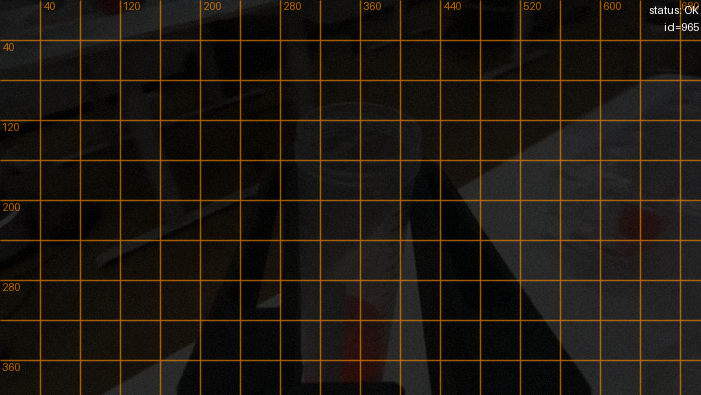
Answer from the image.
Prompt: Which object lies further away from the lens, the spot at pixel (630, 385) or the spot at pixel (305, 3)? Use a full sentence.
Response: Comparing the spot at pixel (630, 385) with the spot at pixel (305, 3), the object at greater depth is the spot at pixel (305, 3).

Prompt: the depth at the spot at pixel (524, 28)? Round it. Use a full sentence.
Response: Looking through the camera, the spot at pixel (524, 28) is about 2.4 meters away.

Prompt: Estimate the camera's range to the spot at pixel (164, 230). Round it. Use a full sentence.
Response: In camera coordinates, the spot at pixel (164, 230) has a depth of 1.6 meters.

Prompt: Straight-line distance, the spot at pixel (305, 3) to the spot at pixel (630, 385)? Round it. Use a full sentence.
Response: The vector from the spot at pixel (305, 3) to the spot at pixel (630, 385) has a length of 1.4 meters.

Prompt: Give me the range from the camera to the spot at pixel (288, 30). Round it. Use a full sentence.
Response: Seen from the camera, the spot at pixel (288, 30) lies at a depth of 1.6 meters.

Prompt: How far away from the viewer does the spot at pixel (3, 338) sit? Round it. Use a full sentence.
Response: In camera coordinates, the spot at pixel (3, 338) has a depth of 1.2 meters.

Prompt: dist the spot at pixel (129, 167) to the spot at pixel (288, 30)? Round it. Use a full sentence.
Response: Measured point to point, the spot at pixel (129, 167) and the spot at pixel (288, 30) are 1.0 meters apart.

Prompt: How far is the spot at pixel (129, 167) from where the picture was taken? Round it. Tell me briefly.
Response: The depth of the spot at pixel (129, 167) is 2.0 meters.

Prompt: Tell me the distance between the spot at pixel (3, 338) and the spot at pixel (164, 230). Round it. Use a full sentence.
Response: distance from the spot at pixel (3, 338) to the spot at pixel (164, 230) is roughly 0.6 meters

